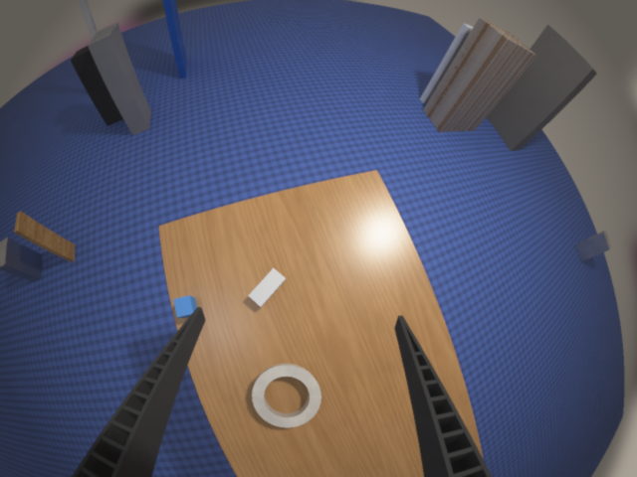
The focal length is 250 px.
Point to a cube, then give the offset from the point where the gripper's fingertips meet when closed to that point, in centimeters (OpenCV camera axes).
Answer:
[185, 306], offset (-21.3, 7.1, 24.9)

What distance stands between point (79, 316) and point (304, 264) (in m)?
1.602

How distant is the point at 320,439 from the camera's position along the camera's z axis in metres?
0.355

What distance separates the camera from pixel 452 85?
1.595 meters

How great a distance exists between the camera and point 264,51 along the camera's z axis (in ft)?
6.714

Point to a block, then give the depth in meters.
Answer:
(267,287), 0.422 meters

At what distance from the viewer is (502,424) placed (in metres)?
1.134

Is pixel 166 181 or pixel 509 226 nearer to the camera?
pixel 166 181

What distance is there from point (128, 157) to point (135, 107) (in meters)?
0.369

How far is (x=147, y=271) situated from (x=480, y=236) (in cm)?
222.8

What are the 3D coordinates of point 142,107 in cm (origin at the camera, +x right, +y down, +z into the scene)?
(-130.4, -97.2, 138.1)

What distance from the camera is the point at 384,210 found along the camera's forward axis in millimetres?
536

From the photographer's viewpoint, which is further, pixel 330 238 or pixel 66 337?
pixel 66 337

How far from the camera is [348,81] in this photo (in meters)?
2.005

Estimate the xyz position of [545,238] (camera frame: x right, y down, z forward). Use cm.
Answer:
(225.2, 0.5, 178.8)

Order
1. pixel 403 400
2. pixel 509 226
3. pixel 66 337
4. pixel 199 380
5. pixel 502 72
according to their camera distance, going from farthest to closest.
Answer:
pixel 509 226
pixel 502 72
pixel 66 337
pixel 403 400
pixel 199 380

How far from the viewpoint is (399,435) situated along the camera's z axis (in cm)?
37.1

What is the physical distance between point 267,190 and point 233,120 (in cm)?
67.5

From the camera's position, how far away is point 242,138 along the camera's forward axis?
5.230 feet
